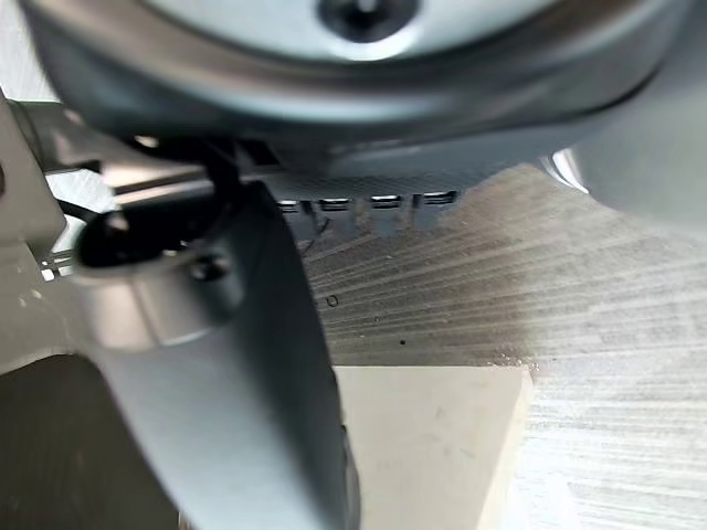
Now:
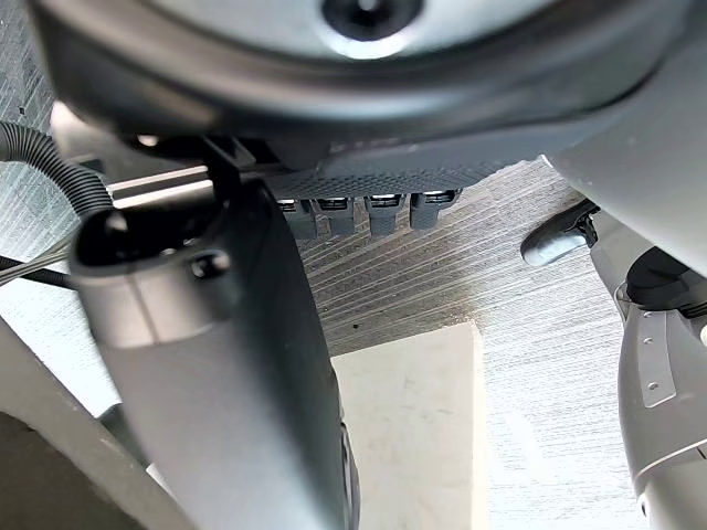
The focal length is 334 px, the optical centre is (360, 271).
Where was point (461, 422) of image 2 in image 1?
[483, 469]
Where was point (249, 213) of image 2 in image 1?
on the gripper
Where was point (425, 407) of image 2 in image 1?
[451, 443]
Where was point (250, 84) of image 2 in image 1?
on the gripper
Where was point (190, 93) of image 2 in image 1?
on the gripper
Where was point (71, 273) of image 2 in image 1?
on the gripper
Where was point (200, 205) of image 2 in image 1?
on the gripper
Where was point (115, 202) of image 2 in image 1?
on the gripper
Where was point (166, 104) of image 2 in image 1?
on the gripper
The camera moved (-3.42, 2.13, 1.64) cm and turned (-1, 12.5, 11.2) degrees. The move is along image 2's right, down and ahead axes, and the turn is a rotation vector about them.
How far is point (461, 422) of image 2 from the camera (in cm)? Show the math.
In image 1: (483, 469)
Lens distortion: small
Corrected for the turn = (483, 469) rotated by (1, -12.5, -11.2) degrees = (437, 430)
Parallax in x = 437 - 461 = -24 px
Pixels from centre = 437 - 360 = 77 px
Depth = (focal length · move right - pixels from centre · move ahead) / parallax = (334 · (-3.42) - 77 · 1.64) / (-24) = (-1142.28 - 126.28) / (-24) = -1268.56 / (-24) = 52.9 cm
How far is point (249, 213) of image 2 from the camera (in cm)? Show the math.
In image 1: it moves with the camera, so can't triangulate
Estimated depth ≈ 5.6 cm
